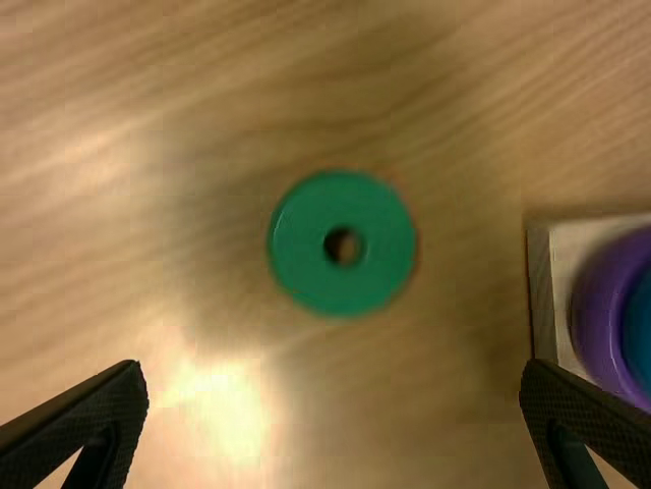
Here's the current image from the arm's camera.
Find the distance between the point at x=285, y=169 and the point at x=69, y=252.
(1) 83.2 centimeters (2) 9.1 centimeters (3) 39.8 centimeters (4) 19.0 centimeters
2

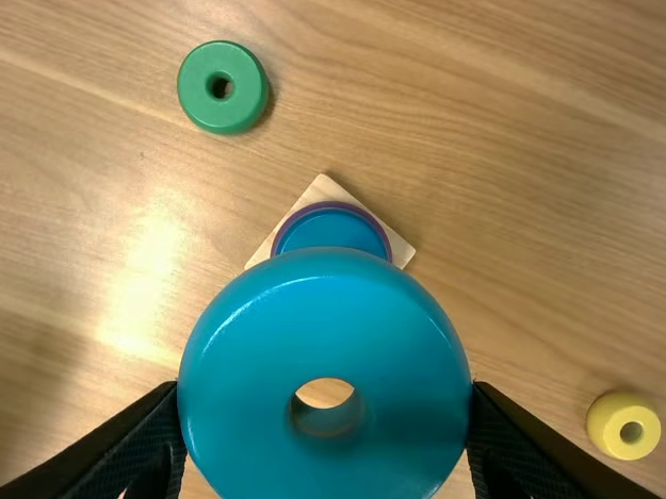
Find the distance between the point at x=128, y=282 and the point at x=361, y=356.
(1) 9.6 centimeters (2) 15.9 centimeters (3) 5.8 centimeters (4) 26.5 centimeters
4

